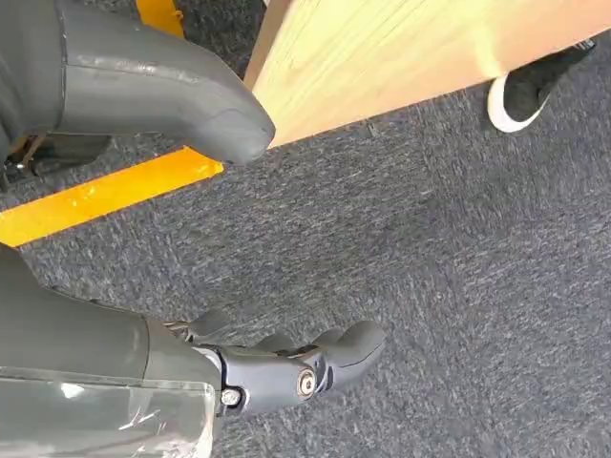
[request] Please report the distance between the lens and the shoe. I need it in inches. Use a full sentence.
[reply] Along the camera's viewing axis, the shoe is 30.9 inches out.
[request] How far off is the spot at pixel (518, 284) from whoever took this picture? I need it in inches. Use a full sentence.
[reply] In this image, the depth of the spot at pixel (518, 284) is roughly 34.2 inches.
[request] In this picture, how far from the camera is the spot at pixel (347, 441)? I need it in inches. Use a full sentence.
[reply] The depth of the spot at pixel (347, 441) is 31.2 inches.
